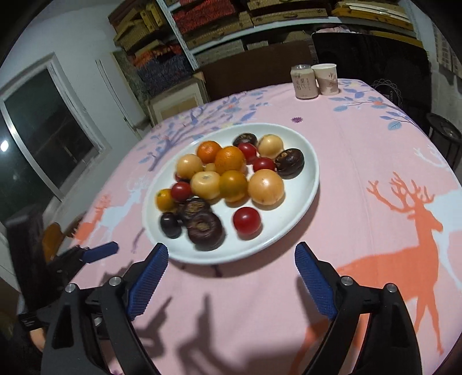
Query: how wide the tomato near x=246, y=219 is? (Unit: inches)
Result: 1.1in or so.
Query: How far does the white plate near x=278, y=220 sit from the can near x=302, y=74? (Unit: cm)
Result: Just about 38.8cm.
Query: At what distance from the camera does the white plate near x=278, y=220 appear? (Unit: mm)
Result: It's 187mm away.
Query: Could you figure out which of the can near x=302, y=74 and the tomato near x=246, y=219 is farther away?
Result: It would be the can.
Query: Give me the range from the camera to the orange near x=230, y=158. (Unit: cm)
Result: Its depth is about 23.2cm.
